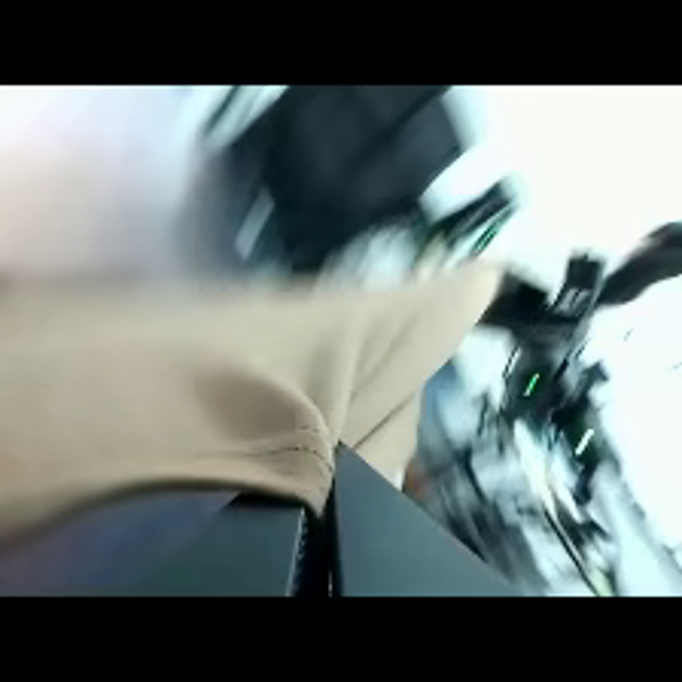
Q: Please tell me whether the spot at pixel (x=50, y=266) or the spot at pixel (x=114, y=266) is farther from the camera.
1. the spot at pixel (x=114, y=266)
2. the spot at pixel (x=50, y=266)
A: 1
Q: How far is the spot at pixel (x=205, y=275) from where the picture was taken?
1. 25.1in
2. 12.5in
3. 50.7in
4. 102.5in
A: 3
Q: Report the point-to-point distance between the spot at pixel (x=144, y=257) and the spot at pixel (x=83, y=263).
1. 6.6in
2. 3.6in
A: 1
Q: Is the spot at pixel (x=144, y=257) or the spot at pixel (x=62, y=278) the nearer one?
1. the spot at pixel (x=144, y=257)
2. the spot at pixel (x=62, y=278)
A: 2
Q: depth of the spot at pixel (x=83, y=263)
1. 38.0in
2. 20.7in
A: 1
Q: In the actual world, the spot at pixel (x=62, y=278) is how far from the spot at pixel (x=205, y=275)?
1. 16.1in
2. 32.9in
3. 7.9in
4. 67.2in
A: 1
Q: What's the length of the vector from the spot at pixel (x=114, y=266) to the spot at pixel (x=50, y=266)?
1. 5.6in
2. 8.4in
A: 1
